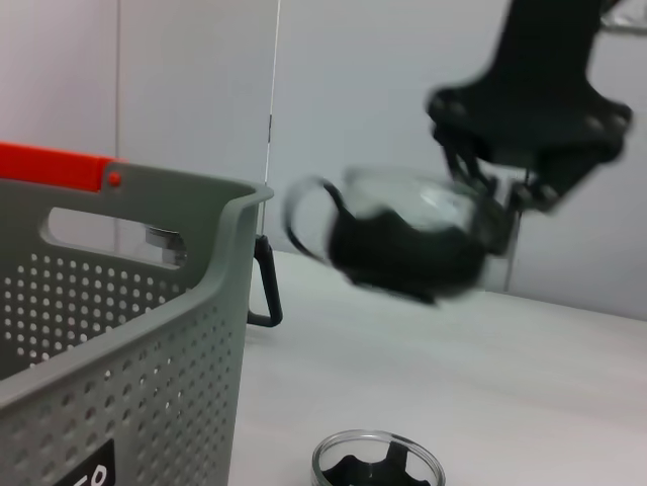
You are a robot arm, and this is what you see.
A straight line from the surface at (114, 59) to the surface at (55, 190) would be 23.1 centimeters long.
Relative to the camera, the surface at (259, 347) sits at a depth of 61.1 centimeters.
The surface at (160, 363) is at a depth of 25.8 centimeters.
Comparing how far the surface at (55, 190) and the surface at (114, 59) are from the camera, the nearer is the surface at (55, 190).
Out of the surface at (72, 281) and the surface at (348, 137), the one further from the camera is the surface at (348, 137).
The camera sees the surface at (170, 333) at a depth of 26.1 centimeters.
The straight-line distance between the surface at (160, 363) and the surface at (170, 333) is 1.3 centimeters.
